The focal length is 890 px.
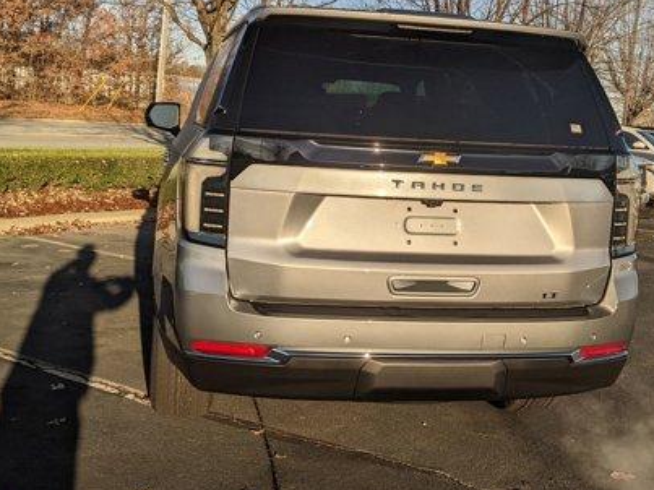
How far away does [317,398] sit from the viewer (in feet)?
11.5

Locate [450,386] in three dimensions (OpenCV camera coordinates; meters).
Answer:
(0.47, 0.54, 3.40)

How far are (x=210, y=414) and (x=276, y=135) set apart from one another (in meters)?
1.78

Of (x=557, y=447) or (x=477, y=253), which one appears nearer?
(x=477, y=253)

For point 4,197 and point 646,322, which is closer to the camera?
point 646,322

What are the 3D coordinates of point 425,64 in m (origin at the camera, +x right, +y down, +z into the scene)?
(0.42, -0.77, 3.78)

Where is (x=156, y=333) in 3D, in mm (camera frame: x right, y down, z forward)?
(-744, 386, 3944)

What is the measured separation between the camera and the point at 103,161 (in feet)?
41.9

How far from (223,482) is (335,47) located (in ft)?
6.07

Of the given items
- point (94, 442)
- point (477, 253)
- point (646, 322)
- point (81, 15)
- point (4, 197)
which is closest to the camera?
point (477, 253)

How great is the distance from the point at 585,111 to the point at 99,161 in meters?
9.99

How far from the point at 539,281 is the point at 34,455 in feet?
7.37

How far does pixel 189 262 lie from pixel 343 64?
1.06m

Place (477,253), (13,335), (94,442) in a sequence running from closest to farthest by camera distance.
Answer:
(477,253) < (94,442) < (13,335)

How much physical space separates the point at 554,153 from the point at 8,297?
469cm

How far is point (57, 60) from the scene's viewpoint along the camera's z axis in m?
34.5

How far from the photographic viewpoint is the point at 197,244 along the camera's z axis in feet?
10.9

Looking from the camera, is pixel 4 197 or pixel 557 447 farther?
pixel 4 197

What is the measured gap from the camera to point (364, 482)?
375 centimetres

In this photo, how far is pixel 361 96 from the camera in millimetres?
3655

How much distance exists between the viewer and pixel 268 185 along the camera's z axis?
10.6 feet

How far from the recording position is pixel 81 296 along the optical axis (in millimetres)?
7054

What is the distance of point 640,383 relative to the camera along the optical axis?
538cm
